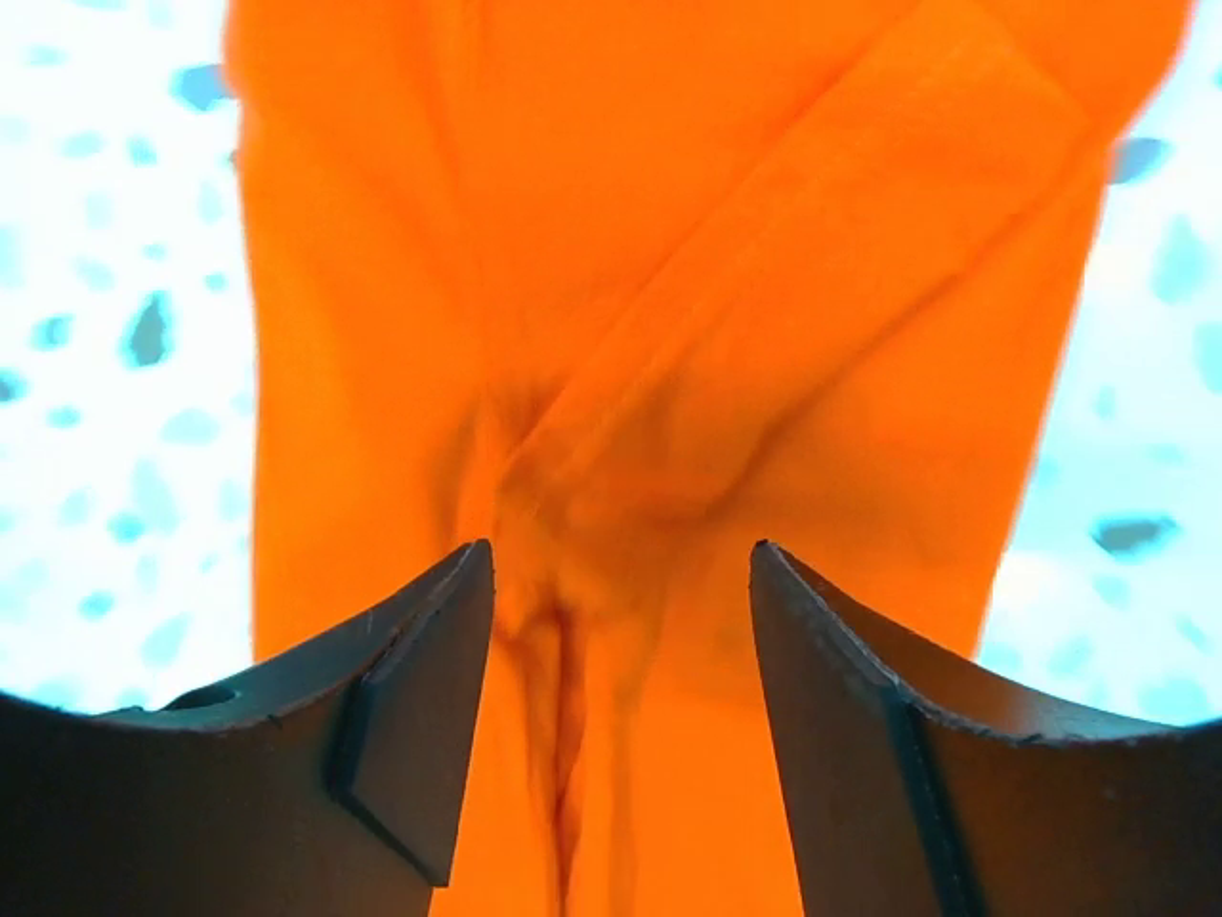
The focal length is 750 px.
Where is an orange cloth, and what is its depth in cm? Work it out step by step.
Pixel: (638, 287)
Edge pixels: (258, 458), (1028, 458)
Apparent size = 1028 − 258 = 770 px
Physical size ≈ 19.8 cm
Distance = focal length × physical size ÷ apparent size = 750 × 19.8 ÷ 770 = 19.3 cm
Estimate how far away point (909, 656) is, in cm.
8.9
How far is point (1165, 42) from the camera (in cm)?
15.3
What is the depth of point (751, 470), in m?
0.187
